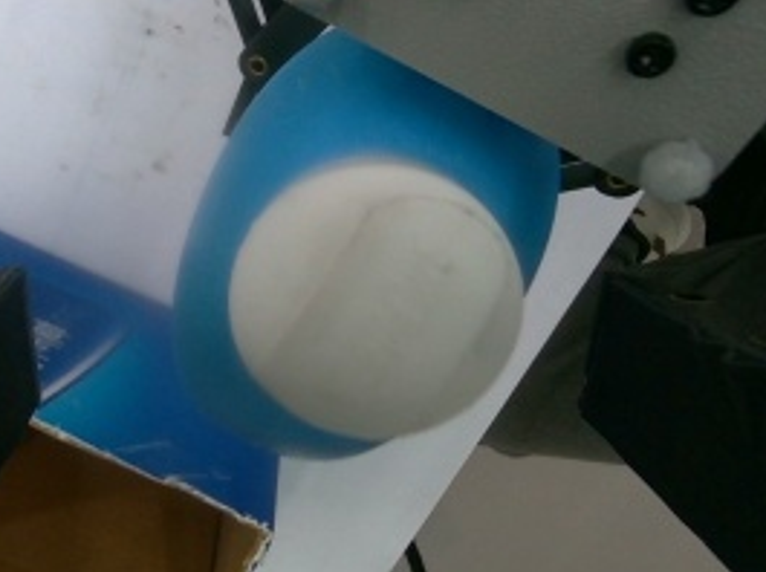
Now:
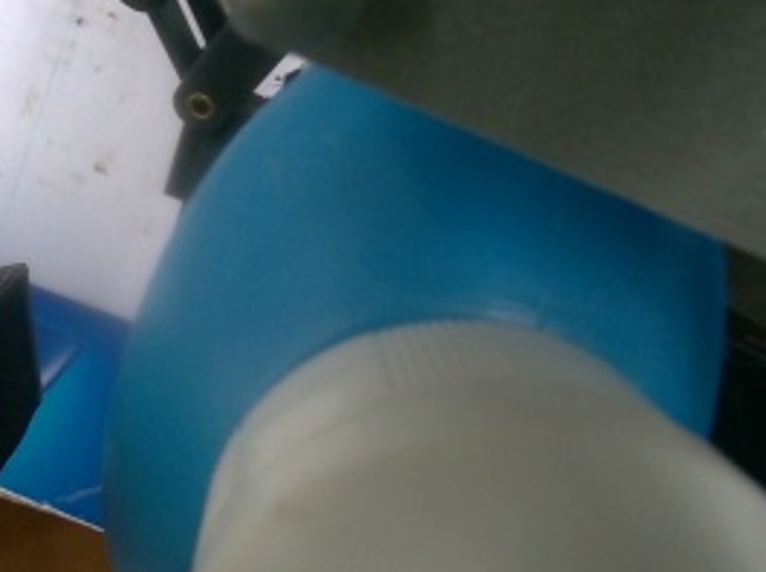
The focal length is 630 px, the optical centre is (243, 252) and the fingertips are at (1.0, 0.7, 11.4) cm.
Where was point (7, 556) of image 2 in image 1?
[44, 518]
